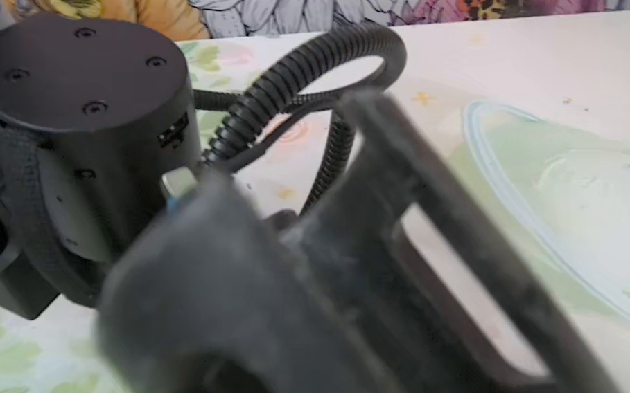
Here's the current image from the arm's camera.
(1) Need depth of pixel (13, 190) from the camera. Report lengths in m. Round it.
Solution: 0.17
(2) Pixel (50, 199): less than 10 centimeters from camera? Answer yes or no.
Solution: no
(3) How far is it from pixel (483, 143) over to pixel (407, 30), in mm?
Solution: 218
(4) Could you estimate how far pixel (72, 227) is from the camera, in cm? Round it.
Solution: 17
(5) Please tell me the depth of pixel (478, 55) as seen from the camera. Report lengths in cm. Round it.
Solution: 50
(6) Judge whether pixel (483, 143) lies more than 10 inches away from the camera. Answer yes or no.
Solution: yes
